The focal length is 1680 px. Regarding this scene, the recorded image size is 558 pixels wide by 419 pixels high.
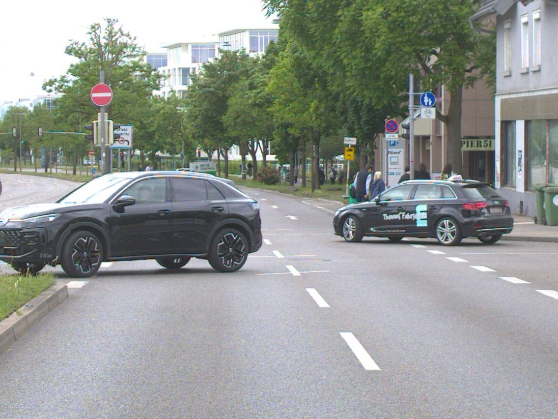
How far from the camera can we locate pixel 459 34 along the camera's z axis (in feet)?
200

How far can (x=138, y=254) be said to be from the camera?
991 inches

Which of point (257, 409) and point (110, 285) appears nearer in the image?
point (257, 409)

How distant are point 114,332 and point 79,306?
10.0 feet

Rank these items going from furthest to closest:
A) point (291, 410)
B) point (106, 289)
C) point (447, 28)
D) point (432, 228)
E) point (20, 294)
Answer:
point (447, 28) > point (432, 228) > point (106, 289) > point (20, 294) > point (291, 410)

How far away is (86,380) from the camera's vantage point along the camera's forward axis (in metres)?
12.4

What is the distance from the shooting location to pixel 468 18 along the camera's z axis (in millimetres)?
58017

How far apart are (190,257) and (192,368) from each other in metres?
12.4

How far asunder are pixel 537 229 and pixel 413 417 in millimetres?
31113

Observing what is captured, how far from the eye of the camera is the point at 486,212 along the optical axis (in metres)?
36.0

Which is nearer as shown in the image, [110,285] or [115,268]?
[110,285]

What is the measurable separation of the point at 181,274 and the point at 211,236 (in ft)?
2.56

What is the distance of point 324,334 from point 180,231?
9.43m

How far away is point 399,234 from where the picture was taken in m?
37.5

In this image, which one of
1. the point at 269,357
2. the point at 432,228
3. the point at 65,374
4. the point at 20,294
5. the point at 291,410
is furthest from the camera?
the point at 432,228

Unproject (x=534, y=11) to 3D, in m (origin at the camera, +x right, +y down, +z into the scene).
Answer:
(7.71, -5.92, 50.87)

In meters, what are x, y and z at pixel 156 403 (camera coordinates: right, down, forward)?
(-0.82, 1.29, 11.29)

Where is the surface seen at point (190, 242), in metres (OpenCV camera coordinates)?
(-1.33, 0.50, 25.46)

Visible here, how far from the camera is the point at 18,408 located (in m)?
11.0

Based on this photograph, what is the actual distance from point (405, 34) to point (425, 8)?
3.58 feet

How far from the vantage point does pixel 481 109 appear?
7464cm

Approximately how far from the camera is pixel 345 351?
14.5 m

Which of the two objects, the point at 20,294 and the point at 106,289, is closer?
the point at 20,294
